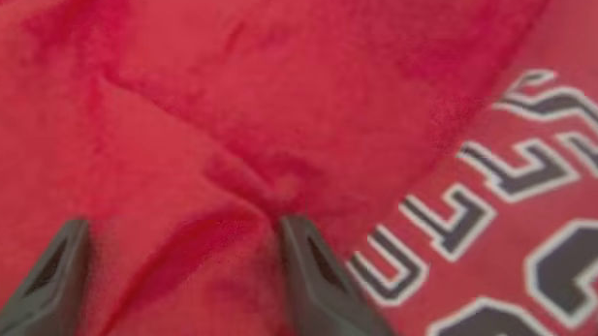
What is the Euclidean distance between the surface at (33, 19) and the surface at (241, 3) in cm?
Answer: About 6.2 cm.
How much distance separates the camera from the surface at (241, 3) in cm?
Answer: It's roughly 13.8 cm from the lens.
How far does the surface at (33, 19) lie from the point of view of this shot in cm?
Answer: Estimated at 12.9 cm.
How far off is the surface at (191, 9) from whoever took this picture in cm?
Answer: I'd say 14.0 cm.
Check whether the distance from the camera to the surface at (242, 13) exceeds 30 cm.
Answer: no
